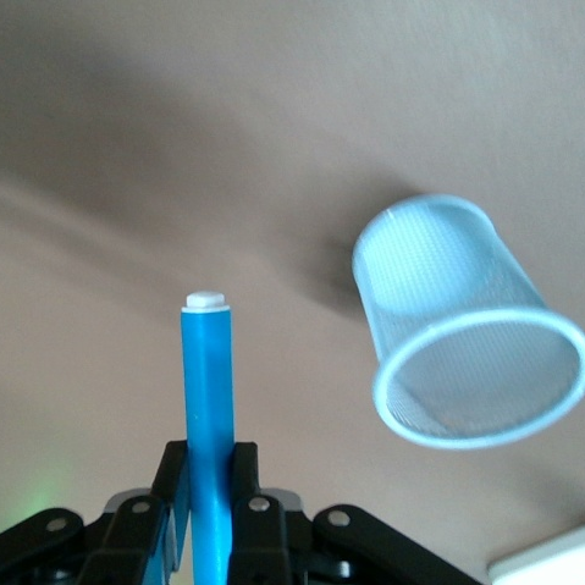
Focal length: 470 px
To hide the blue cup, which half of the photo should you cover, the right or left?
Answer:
right
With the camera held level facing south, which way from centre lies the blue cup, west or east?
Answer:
west
